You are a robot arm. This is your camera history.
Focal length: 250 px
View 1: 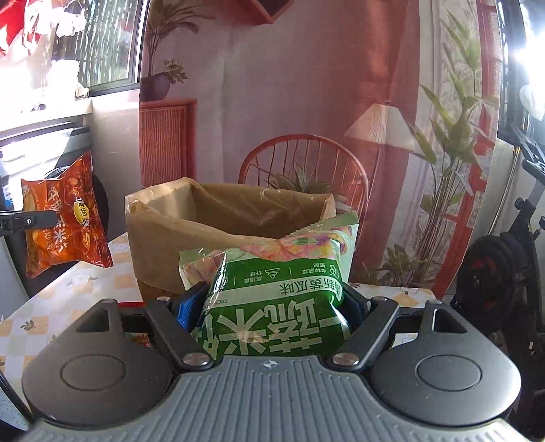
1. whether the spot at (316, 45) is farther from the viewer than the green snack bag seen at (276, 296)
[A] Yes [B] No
[A]
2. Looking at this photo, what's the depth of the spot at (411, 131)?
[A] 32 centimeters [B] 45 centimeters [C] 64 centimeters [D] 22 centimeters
[C]
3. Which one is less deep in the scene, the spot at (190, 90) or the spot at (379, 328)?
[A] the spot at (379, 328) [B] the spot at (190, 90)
[A]
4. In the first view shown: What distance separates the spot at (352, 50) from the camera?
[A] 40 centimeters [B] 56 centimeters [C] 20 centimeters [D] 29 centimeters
[B]
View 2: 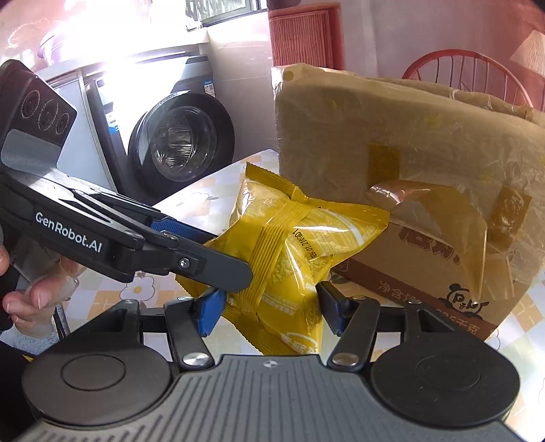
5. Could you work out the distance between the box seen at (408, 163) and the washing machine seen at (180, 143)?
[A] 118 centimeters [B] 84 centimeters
[A]
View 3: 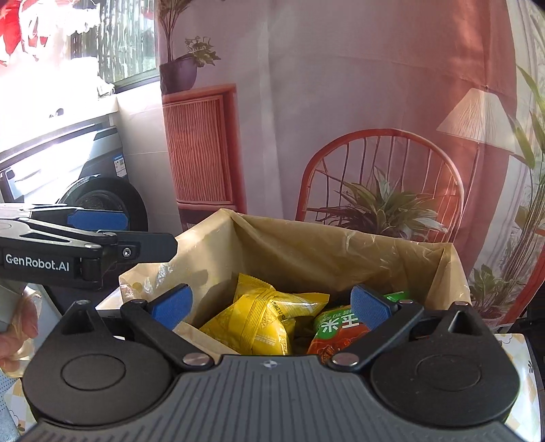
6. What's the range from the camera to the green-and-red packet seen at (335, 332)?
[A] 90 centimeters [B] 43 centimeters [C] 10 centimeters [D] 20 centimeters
[D]
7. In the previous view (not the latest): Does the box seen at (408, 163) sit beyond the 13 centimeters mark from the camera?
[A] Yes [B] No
[A]
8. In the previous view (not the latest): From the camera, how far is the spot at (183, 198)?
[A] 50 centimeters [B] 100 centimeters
[A]
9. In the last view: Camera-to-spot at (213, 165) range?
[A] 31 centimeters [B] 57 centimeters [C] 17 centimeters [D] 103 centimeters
[B]
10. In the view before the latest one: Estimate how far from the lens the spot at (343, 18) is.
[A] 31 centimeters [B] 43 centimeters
[B]
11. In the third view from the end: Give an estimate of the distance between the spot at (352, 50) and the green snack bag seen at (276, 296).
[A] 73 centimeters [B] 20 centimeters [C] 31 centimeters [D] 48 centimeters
[A]
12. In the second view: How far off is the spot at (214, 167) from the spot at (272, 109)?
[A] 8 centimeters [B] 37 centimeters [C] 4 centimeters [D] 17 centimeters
[B]
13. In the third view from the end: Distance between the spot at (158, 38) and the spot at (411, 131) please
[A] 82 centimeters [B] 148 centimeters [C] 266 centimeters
[A]
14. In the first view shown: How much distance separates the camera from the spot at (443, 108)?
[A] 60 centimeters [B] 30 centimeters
[A]
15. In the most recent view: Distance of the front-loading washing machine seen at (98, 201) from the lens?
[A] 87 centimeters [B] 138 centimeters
[A]
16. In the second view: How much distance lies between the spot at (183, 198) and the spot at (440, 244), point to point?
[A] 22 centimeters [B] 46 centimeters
[B]
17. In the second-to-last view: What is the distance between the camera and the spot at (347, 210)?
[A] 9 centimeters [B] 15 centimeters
[B]
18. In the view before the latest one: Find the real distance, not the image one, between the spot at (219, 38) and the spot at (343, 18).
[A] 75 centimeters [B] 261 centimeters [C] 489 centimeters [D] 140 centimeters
[A]
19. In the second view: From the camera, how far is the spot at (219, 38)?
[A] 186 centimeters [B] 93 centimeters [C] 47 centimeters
[B]
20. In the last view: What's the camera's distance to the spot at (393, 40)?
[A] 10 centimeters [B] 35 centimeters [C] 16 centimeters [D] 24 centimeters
[B]
